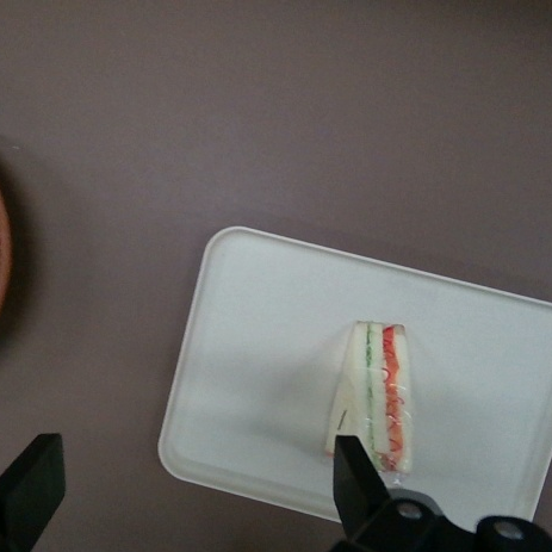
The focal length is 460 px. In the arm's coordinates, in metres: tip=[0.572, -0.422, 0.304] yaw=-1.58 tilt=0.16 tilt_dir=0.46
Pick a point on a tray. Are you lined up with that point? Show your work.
Tray: at (258, 346)
Spot straight below the gripper: (245, 336)
Offset right in the picture: about 0.013 m
Offset up in the picture: about -0.009 m
Picture right, in the arm's axes = (cos(yaw), sin(yaw)) = (cos(-1.58), sin(-1.58)) = (-0.009, -1.000)
Picture up, in the arm's axes = (-sin(yaw), cos(yaw)) = (1.000, -0.009)
Move = offset right * picture right + offset up * picture up = 0.013 * (-0.009, -1.000) + (-0.009) * (1.000, -0.009) = (-0.009, -0.013) m
New position = tip + move = (0.572, -0.422) + (-0.009, -0.013) = (0.563, -0.435) m
Length of the move = sqrt((-0.009)^2 + (-0.013)^2) = 0.016 m
Lined up (within 0.02 m)? 0.016 < 0.02, so yes
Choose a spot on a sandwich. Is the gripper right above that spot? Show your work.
Sandwich: at (377, 386)
Spot straight below the gripper: (245, 336)
Offset right in the picture: about 0.122 m
Offset up in the picture: about -0.043 m
Picture right, in the arm's axes = (cos(yaw), sin(yaw)) = (cos(-1.58), sin(-1.58)) = (-0.009, -1.000)
Picture up, in the arm's axes = (-sin(yaw), cos(yaw)) = (1.000, -0.009)
Move = offset right * picture right + offset up * picture up = 0.122 * (-0.009, -1.000) + (-0.043) * (1.000, -0.009) = (-0.044, -0.122) m
New position = tip + move = (0.572, -0.422) + (-0.044, -0.122) = (0.528, -0.544) m
Length of the move = sqrt((-0.044)^2 + (-0.122)^2) = 0.130 m
Lined up (within 0.02 m)? 0.130 >= 0.02, so no
